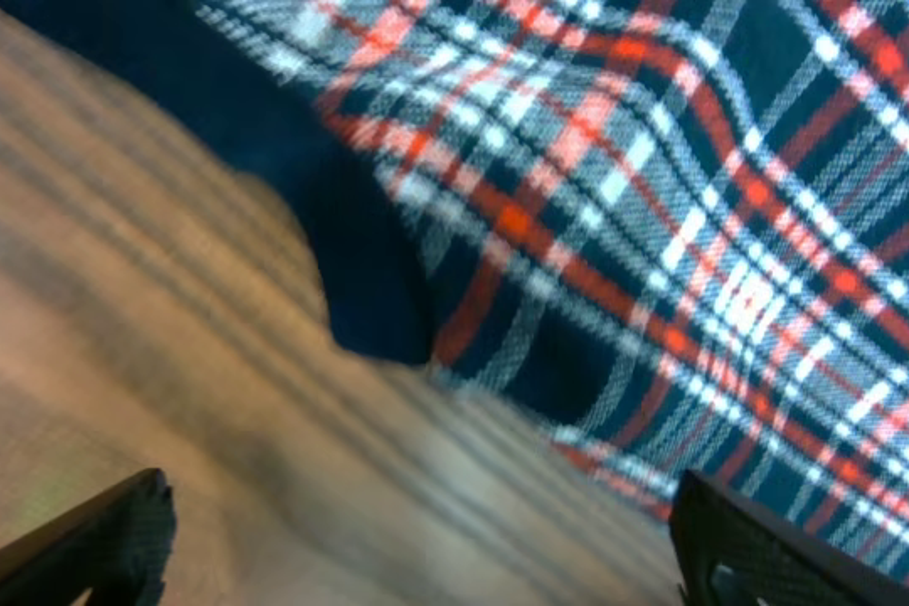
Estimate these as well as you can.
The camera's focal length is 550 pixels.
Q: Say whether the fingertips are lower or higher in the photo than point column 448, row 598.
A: higher
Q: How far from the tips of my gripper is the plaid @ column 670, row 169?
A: approximately 3.5 in
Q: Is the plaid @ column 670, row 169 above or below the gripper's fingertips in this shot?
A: above
